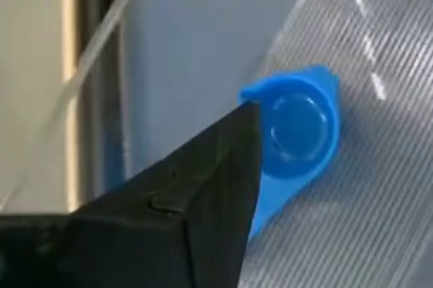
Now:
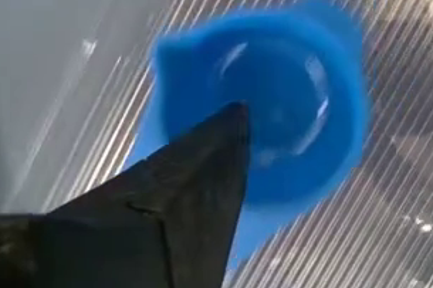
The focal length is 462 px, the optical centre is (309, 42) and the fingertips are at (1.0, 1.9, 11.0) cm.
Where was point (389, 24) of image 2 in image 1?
[365, 97]
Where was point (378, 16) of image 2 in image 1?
[359, 92]
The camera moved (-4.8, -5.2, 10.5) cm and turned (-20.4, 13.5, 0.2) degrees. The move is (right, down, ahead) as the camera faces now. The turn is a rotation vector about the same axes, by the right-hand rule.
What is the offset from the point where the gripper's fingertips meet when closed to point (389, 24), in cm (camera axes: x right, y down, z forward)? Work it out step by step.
In image 1: (365, 97)
Lens distortion: small
With the camera's turn undone = (365, 97) rotated by (20.4, -13.5, -0.2) degrees = (254, -71)
Parallax in x = 254 - 389 = -135 px
Pixels from centre = 254 - 309 = -55 px
Depth = (focal length * move right - pixels from centre * move ahead) / parallax = (462 * (-4.8) - (-55) * 10.5) / (-135) = (-2217.6 - (-577.5)) / (-135) = -1640.1 / (-135) = 12.1 cm
Right of the camera = (x - centre x) * depth / focal length = (389 - 309) * 12.1 / 462 = 2.1 cm
Down from the camera = (y - centre y) * depth / focal length = (24 - 42) * 12.1 / 462 = -0.5 cm
Offset = (right, down, depth) - fingertips = (2.1, -0.5, 12.1) - (1.0, 1.9, 11.0) = (1.1, -2.4, 1.1) cm
Is that point where the fingertips would close? no
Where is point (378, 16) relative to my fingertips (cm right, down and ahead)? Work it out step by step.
In image 1: (359, 92)
Lens distortion: small
With the camera's turn undone = (359, 92) rotated by (20.4, -13.5, -0.2) degrees = (248, -76)
Parallax in x = 248 - 378 = -130 px
Pixels from centre = 248 - 309 = -61 px
Depth = (focal length * move right - pixels from centre * move ahead) / parallax = (462 * (-4.8) - (-61) * 10.5) / (-130) = (-2217.6 - (-640.5)) / (-130) = -1577.1 / (-130) = 12.1 cm
Right of the camera = (x - centre x) * depth / focal length = (378 - 309) * 12.1 / 462 = 1.8 cm
Down from the camera = (y - centre y) * depth / focal length = (16 - 42) * 12.1 / 462 = -0.7 cm
Offset = (right, down, depth) - fingertips = (1.8, -0.7, 12.1) - (1.0, 1.9, 11.0) = (0.8, -2.6, 1.1) cm
Is that point where the fingertips would close? no
